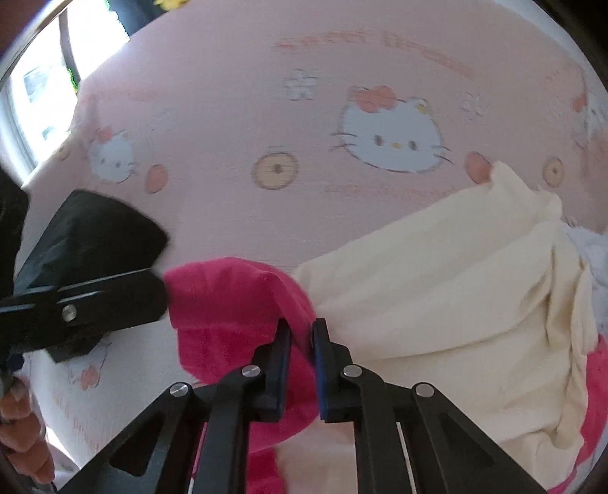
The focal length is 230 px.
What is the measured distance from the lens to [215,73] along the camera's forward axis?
0.283m

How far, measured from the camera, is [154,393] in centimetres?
15.3

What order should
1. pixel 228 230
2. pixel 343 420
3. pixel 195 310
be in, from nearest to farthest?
pixel 343 420, pixel 195 310, pixel 228 230

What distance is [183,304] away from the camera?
0.108 meters

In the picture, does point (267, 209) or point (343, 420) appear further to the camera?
point (267, 209)

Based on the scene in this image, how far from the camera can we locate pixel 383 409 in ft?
0.185

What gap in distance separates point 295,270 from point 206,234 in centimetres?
11.3

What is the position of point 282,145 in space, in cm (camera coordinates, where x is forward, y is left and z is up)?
(29.5, 2.8, 15.2)

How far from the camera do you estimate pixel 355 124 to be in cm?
29.9

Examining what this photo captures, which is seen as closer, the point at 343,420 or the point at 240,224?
the point at 343,420

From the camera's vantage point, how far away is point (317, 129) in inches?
11.68

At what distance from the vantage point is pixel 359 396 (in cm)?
6.7

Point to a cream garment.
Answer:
(437, 285)

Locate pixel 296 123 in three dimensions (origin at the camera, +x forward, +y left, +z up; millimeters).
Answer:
(297, 9, 191)

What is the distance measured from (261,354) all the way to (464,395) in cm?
17.0

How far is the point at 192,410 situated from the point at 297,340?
6.3cm

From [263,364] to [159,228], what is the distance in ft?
0.846

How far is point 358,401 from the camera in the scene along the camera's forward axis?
6.6 centimetres
